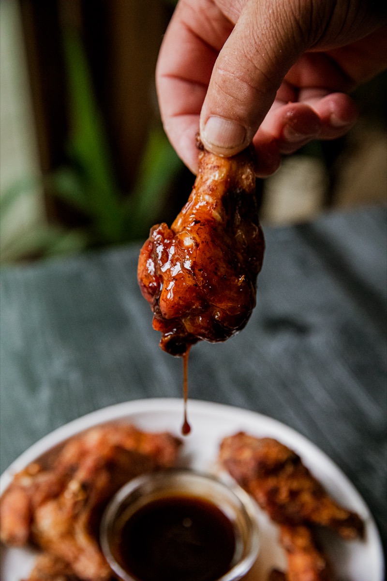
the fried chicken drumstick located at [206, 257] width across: 4.6 centimeters
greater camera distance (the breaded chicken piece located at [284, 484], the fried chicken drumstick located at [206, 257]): the breaded chicken piece
